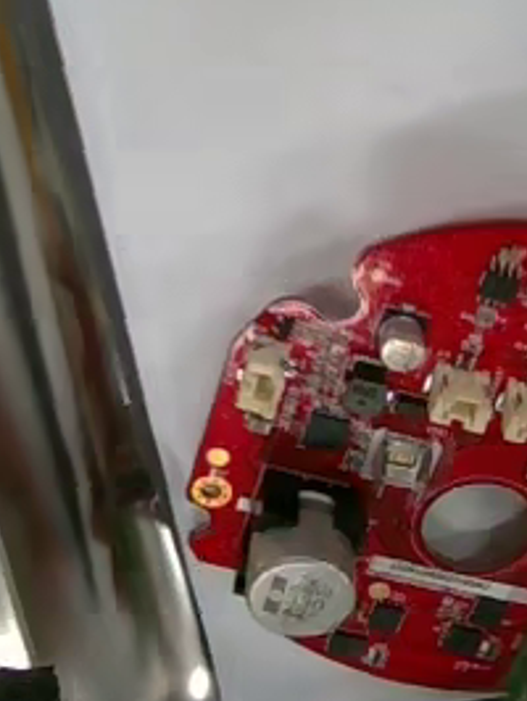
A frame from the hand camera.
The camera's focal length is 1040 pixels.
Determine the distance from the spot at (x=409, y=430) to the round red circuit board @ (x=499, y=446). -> Roughly 0.5 inches
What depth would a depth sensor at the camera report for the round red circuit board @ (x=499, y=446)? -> Roughly 6.2 inches
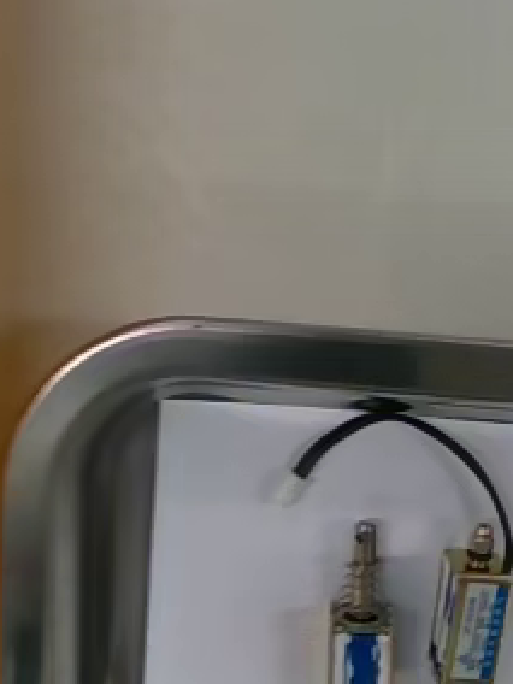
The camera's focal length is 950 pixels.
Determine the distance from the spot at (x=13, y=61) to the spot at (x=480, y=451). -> Roughly 5.4 inches
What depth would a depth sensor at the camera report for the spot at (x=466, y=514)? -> Roughly 9.0 inches
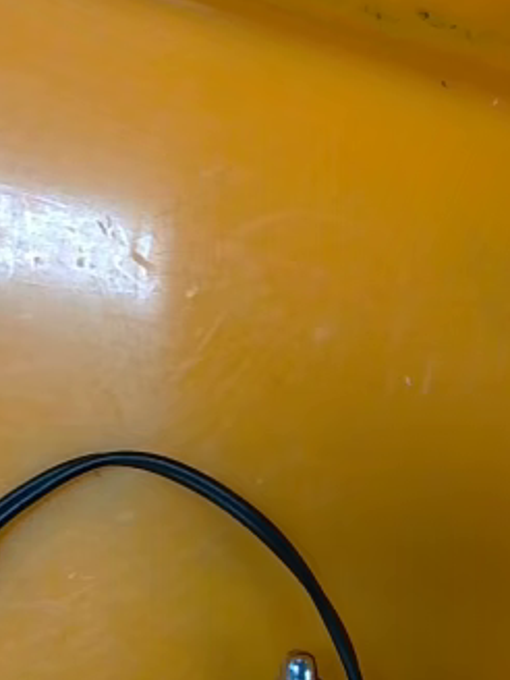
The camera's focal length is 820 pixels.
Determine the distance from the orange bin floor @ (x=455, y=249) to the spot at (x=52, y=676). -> Roughly 3.2 inches
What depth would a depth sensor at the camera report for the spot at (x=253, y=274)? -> Roughly 4.5 inches
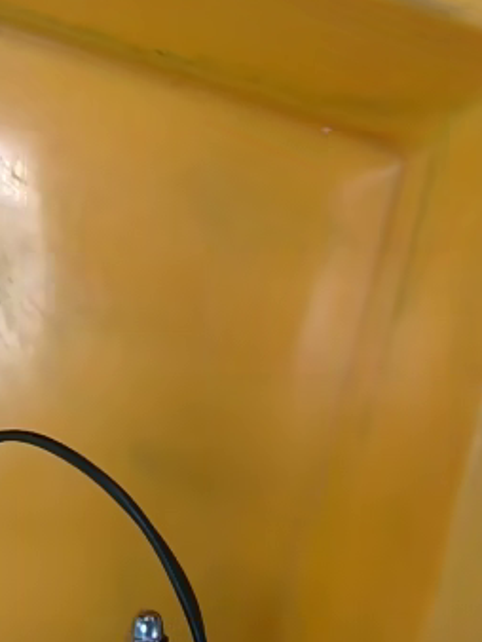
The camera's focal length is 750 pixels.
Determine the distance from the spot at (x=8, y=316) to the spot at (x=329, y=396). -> Roughly 3.7 inches
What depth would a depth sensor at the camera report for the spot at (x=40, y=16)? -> Roughly 7.6 inches
